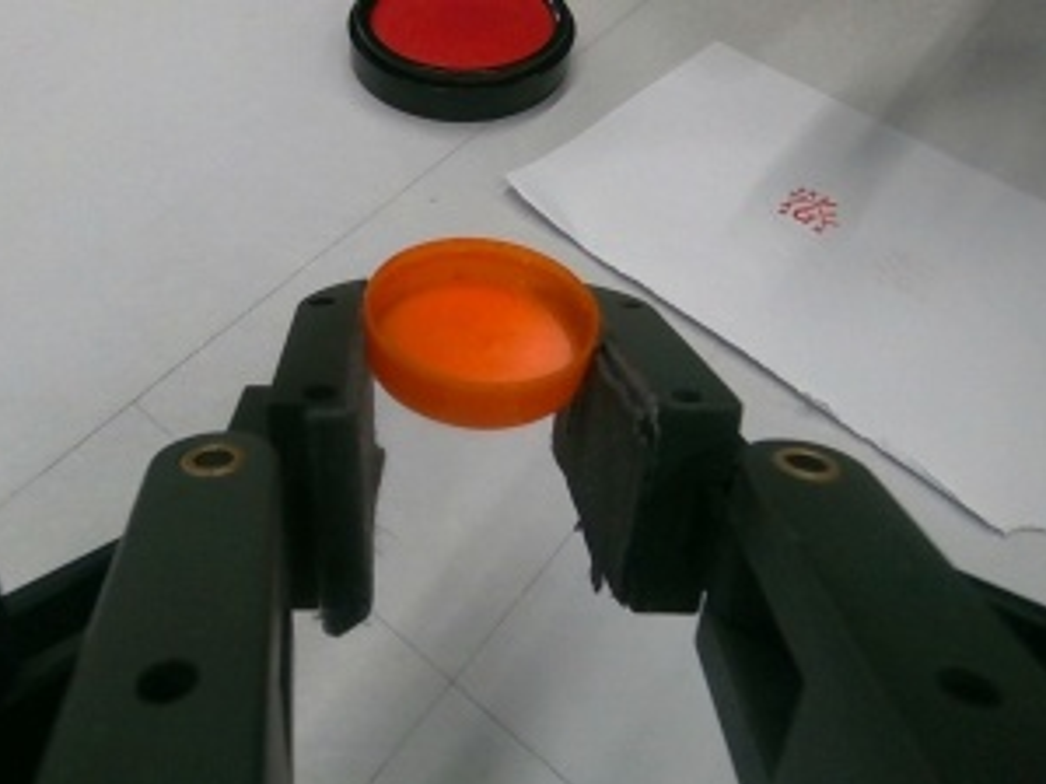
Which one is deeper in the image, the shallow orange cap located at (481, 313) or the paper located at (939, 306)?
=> The paper is farther.
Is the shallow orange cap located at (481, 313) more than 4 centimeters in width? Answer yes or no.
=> no
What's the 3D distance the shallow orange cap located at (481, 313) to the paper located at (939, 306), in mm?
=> My estimate is 159 millimeters.
